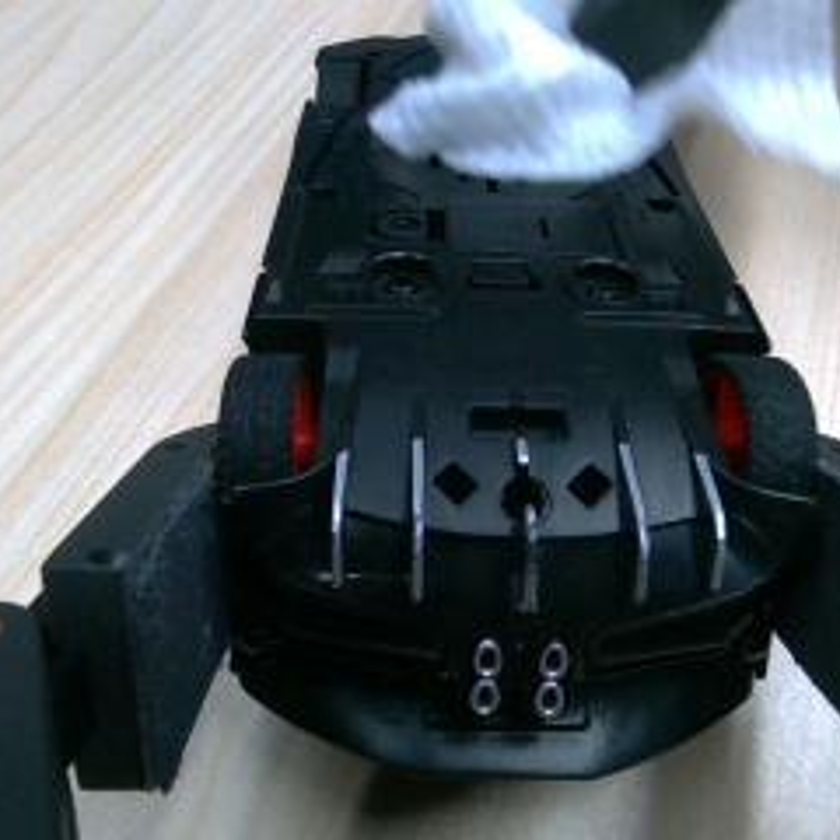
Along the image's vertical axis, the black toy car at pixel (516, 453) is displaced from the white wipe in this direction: down.
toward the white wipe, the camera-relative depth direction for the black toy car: farther
